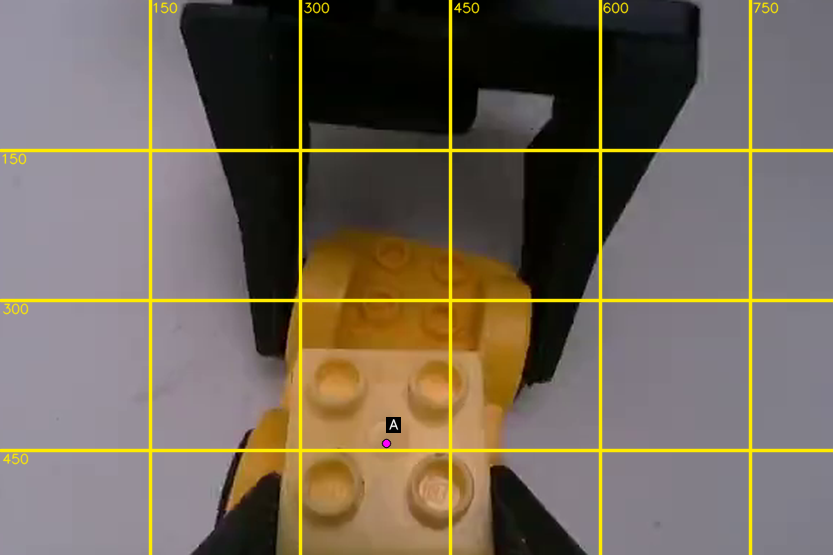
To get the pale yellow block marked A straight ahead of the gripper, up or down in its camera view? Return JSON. {"result": "up"}
